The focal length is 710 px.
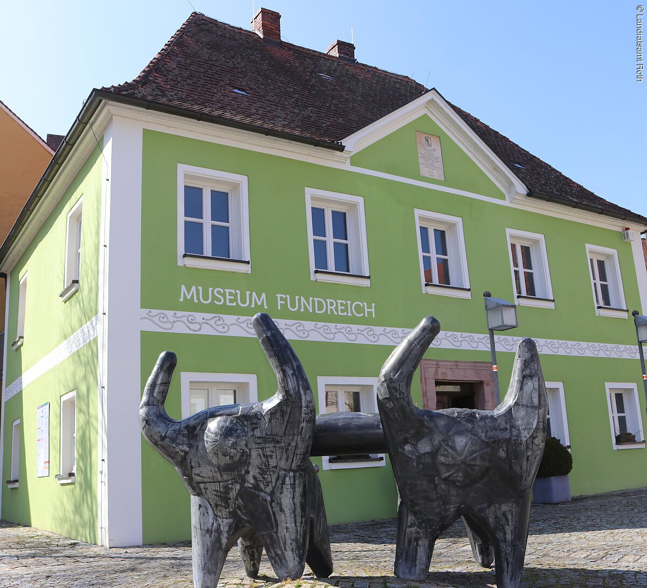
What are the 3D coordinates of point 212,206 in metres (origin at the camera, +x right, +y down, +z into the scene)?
(-1.69, -1.34, 10.83)

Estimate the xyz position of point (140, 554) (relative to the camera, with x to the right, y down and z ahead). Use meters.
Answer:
(-2.04, 2.90, 7.89)

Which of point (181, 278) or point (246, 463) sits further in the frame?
point (181, 278)

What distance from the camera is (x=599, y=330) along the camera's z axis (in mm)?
15000

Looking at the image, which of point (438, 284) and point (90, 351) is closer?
point (90, 351)

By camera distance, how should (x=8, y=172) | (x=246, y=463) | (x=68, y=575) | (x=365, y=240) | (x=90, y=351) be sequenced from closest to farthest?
(x=246, y=463)
(x=68, y=575)
(x=90, y=351)
(x=365, y=240)
(x=8, y=172)

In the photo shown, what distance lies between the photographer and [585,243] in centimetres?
1552

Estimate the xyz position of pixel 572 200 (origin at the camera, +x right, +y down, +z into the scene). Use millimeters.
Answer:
(5256, -1960, 14938)

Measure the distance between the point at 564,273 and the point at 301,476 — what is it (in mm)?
12195

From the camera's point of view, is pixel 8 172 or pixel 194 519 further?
pixel 8 172

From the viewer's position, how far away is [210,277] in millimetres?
10211

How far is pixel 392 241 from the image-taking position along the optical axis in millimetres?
12266

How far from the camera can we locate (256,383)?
1019 centimetres

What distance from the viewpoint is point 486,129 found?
18141mm

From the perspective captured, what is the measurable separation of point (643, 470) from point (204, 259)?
10.3 metres

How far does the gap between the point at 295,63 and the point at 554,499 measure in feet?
33.2

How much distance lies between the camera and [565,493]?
12.0m

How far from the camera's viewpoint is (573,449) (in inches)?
532

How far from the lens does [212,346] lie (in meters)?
9.98

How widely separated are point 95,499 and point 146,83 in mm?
6172

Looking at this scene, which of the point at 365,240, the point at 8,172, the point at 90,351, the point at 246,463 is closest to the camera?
the point at 246,463

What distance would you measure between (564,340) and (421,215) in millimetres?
4057

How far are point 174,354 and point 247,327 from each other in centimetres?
628
